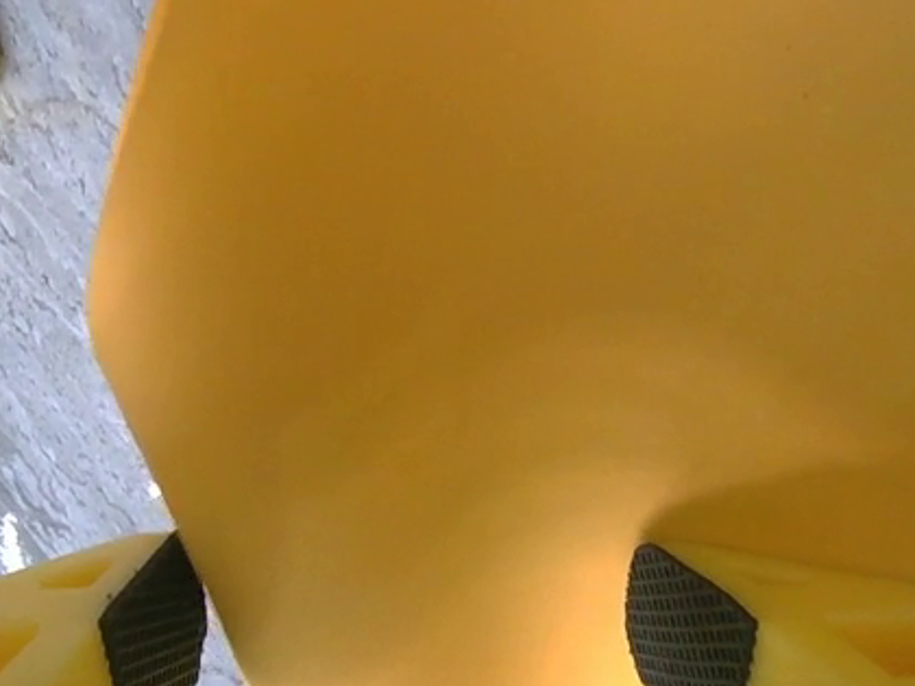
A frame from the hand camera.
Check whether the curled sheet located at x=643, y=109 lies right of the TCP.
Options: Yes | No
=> Yes
